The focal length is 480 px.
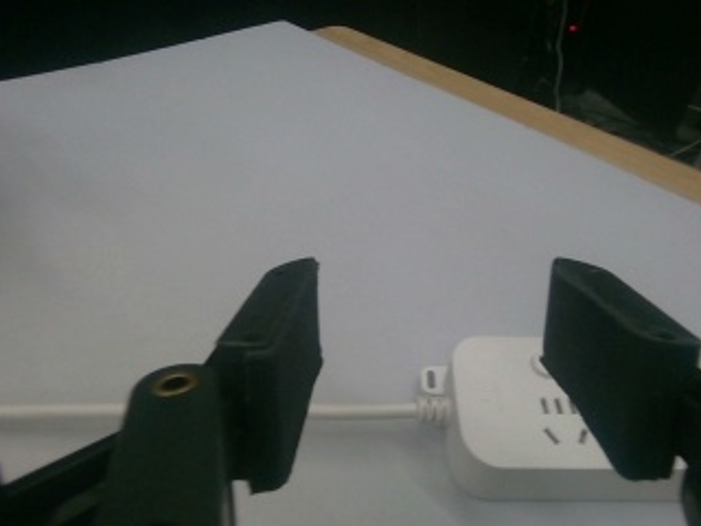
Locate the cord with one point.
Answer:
(69, 413)

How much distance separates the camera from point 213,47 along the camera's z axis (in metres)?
0.597

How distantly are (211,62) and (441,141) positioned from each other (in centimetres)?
30.0

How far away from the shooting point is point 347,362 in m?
0.258

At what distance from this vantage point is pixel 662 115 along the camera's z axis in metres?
1.438

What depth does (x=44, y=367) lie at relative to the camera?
0.833 ft

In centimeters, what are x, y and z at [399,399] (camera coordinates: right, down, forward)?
(2.6, 7.0, 24.2)

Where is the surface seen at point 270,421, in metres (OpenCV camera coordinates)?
(-0.011, 0.023, 0.070)

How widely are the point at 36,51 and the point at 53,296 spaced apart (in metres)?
0.456

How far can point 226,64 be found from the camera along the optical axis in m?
0.559

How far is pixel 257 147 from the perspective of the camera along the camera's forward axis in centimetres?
42.1

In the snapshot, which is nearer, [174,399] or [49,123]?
[174,399]

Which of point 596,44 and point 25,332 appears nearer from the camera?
point 25,332

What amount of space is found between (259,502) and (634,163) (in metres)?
0.436

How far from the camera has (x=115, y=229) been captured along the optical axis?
0.337m

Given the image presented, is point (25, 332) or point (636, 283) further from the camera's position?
point (636, 283)

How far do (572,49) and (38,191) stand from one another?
1.803 meters

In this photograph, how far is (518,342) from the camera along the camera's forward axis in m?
0.229
